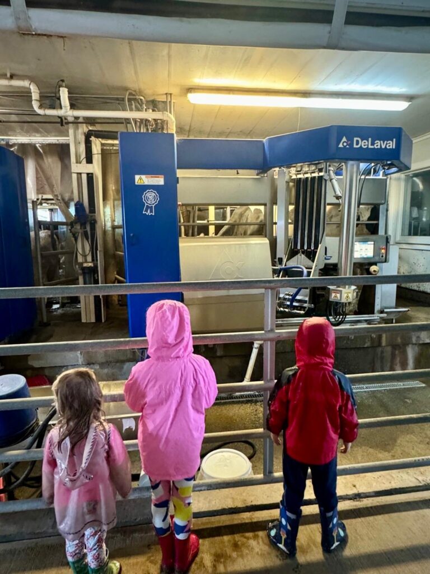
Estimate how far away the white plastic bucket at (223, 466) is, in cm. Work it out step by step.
Edges: (200, 468), (251, 463)
Physical size ≈ 28.8 cm
Size in the image = √((251 - 200)² + (468 - 463)²) = 51 px
Focal length ≈ 320 px
Distance from the camera = focal length × physical size / size in the image = 320 × 28.8 / 51 = 180.7 cm
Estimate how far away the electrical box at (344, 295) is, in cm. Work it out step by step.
Edges: (329, 295), (355, 294)
Physical size ≈ 22.5 cm
Size in the image = √((355 - 329)² + (295 - 294)²) = 26 px
Distance from the camera = focal length × physical size / size in the image = 320 × 22.5 / 26 = 276.9 cm
